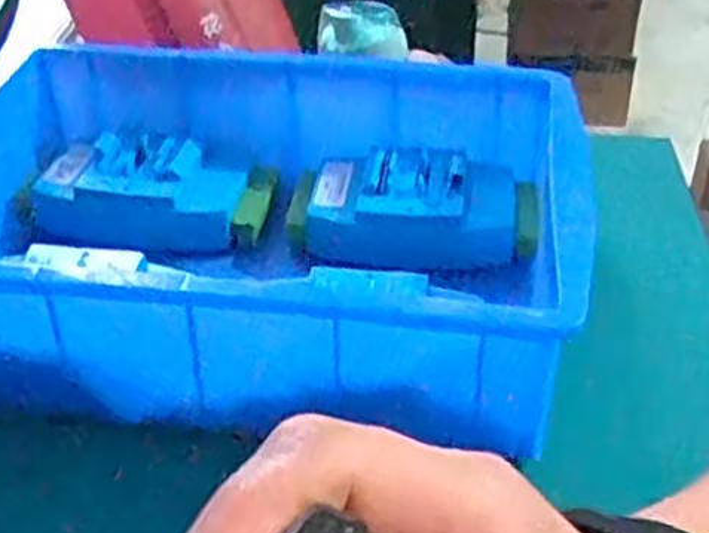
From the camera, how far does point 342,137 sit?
20.50 inches

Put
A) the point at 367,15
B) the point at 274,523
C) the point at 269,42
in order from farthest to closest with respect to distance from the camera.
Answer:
1. the point at 269,42
2. the point at 367,15
3. the point at 274,523

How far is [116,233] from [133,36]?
145 mm

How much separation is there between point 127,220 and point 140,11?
0.153m

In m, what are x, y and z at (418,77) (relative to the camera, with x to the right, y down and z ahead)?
(0.034, -0.100, 0.516)

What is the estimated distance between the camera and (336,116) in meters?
0.519

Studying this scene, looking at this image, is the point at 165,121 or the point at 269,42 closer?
the point at 165,121

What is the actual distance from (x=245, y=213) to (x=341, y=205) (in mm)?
49

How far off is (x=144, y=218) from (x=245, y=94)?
0.086m

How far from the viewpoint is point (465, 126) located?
51.6cm

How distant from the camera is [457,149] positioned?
1.718 feet

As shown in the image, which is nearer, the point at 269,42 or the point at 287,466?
the point at 287,466

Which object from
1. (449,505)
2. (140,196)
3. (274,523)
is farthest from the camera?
(140,196)

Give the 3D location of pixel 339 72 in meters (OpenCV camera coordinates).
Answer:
(-0.008, -0.103, 0.514)

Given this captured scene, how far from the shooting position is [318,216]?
0.486 metres

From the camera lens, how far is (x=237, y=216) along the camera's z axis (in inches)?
19.48

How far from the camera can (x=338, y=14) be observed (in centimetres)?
72.2

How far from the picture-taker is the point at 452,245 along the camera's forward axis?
1.591ft

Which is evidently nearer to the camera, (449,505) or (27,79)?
(449,505)

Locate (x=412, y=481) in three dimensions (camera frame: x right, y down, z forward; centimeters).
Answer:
(1.0, 3.7, 17.3)

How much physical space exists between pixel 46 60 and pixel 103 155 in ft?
0.246

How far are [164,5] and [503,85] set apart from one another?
0.708 feet

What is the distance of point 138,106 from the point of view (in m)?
0.525
